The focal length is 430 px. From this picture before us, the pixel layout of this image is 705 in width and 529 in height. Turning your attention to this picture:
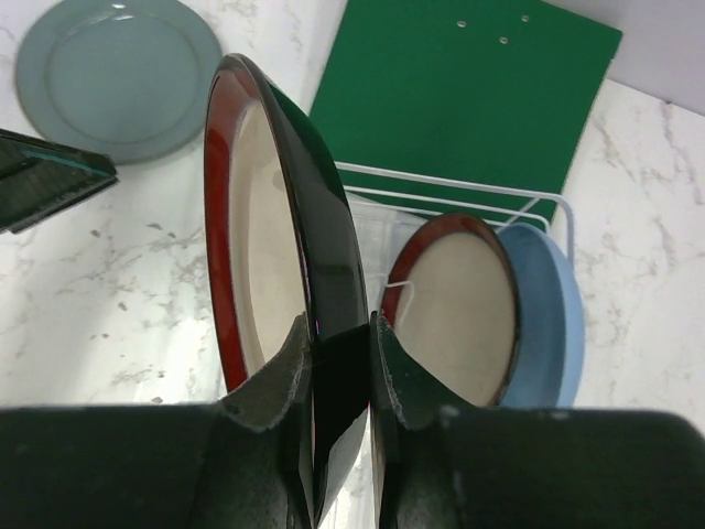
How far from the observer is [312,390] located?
0.339 feet

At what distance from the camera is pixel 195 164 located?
19.17 inches

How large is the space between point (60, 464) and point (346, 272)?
0.093 metres

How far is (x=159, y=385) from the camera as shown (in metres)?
0.439

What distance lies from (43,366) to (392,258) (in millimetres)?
380

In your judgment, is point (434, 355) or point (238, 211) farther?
point (434, 355)

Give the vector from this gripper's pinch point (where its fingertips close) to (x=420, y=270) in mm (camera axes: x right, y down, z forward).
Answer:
(72, -16, 282)

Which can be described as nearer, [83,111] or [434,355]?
[434,355]

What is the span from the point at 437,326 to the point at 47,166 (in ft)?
0.988

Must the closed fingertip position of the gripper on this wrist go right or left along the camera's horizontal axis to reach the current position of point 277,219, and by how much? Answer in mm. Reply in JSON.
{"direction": "left", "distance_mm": 34}

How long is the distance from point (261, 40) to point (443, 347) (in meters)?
0.426

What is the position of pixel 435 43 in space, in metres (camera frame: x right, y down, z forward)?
(0.098, -0.254, 0.491)

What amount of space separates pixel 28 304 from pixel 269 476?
1.640ft

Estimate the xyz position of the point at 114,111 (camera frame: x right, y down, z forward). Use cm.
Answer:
(-26.9, -17.5, 48.5)

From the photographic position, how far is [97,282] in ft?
1.477

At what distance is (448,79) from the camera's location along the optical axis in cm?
49.5

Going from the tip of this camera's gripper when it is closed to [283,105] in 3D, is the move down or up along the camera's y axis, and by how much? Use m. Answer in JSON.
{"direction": "up", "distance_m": 0.069}

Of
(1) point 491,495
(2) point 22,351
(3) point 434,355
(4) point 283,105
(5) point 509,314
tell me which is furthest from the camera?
(2) point 22,351

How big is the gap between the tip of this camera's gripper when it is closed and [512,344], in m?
0.182

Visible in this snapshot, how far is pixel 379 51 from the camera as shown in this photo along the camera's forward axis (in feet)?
1.604

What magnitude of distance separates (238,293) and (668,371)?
526 mm

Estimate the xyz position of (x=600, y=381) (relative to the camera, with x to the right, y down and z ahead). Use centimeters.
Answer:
(29.3, 13.6, 50.0)

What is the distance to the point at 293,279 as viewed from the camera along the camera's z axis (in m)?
0.204

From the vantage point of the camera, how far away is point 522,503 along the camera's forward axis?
30mm

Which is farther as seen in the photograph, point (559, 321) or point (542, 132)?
point (542, 132)

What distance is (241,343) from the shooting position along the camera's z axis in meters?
0.266

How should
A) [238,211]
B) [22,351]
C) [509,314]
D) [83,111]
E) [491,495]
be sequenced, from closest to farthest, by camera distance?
[491,495] < [238,211] < [509,314] < [22,351] < [83,111]
